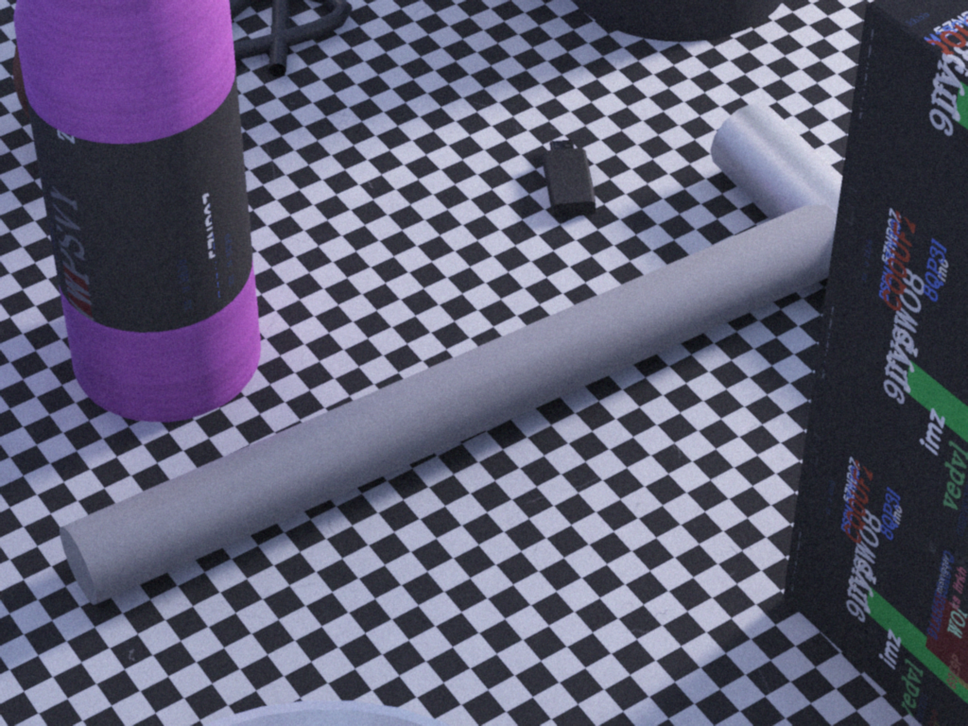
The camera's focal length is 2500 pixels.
How far from the camera would you say the plug at pixel (568, 180) is (cm)? Answer: 84.4 cm
Does the gap between the lens and point (85, 288) exceed 50 cm? Write 1 for yes and 0 for no. Answer: 1
Compute the norm of the vector from the hammer at pixel (484, 374) to point (256, 140). Answer in cm. Answer: 15.9 cm
Straight-line distance, point (83, 114) to the plug at pixel (568, 180) (cm)? Answer: 20.9 cm
Of point (528, 109) and point (109, 361), is the latter farther from the camera? Write 1 for yes and 0 for no. Answer: 0
Is the hammer at pixel (484, 374) at a shallower depth than point (888, 345)? Write 1 for yes and 0 for no. Answer: 0
